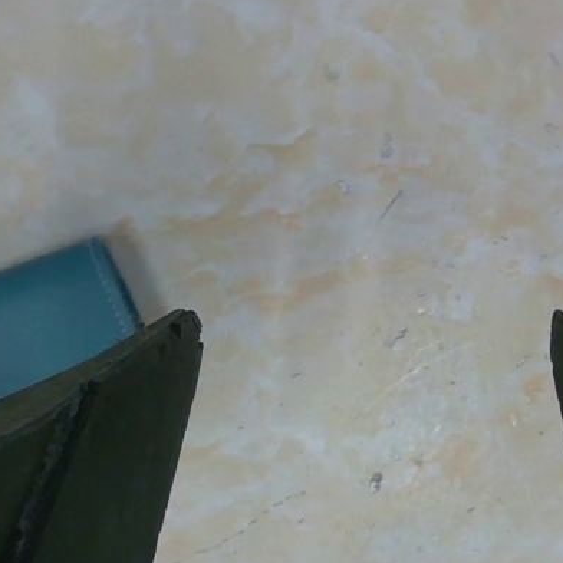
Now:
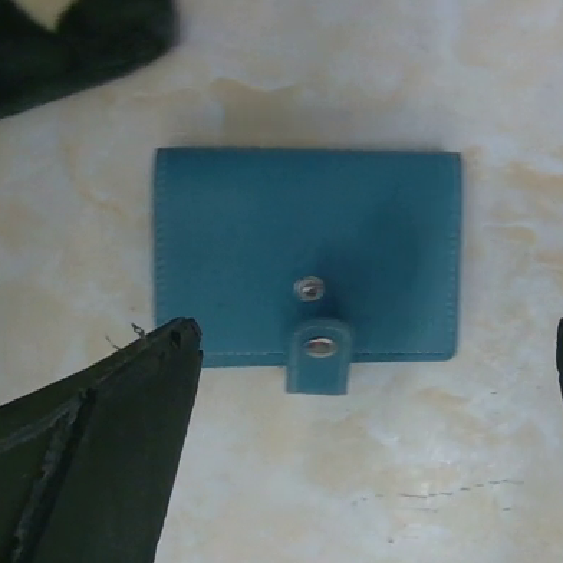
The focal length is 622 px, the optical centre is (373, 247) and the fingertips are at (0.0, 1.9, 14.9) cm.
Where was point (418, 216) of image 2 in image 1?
[79, 309]
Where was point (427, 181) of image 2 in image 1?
[75, 274]
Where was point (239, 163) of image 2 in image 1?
out of view
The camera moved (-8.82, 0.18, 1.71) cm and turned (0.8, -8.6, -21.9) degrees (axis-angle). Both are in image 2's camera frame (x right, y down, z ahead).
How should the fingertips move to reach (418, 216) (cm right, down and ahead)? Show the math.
Match in image 1: (79, 309)
Lens distortion: small
Without the rotation = (79, 309) rotated by (-0.8, 8.6, 21.9) degrees = (181, 223)
Disparity in x = 181 - 418 = -237 px
Pixels from centre = 181 - 373 = -192 px
Depth = (focal length * move right - pixels from centre * move ahead) / disparity = (622 * (-8.82) - (-192) * 1.71) / (-237) = (-5486.04 - (-328.32)) / (-237) = -5157.72 / (-237) = 21.8 cm
Right of the camera = (x - centre x) * depth / focal length = (418 - 373) * 21.8 / 622 = 1.6 cm
Down from the camera = (y - centre y) * depth / focal length = (216 - 247) * 21.8 / 622 = -1.1 cm
Offset = (right, down, depth) - fingertips = (1.6, -1.1, 21.8) - (0.0, 1.9, 14.9) = (1.6, -3.0, 6.9) cm
Between the fingers? no
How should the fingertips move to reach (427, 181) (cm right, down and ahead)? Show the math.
Match in image 1: (75, 274)
Lens distortion: small
Without the rotation = (75, 274) rotated by (-0.8, 8.6, 21.9) degrees = (190, 191)
Disparity in x = 190 - 427 = -237 px
Pixels from centre = 190 - 373 = -183 px
Depth = (focal length * move right - pixels from centre * move ahead) / disparity = (622 * (-8.82) - (-183) * 1.71) / (-237) = (-5486.04 - (-312.93)) / (-237) = -5173.11 / (-237) = 21.8 cm
Right of the camera = (x - centre x) * depth / focal length = (427 - 373) * 21.8 / 622 = 1.9 cm
Down from the camera = (y - centre y) * depth / focal length = (181 - 247) * 21.8 / 622 = -2.3 cm
Offset = (right, down, depth) - fingertips = (1.9, -2.3, 21.8) - (0.0, 1.9, 14.9) = (1.9, -4.2, 6.9) cm
Between the fingers? no
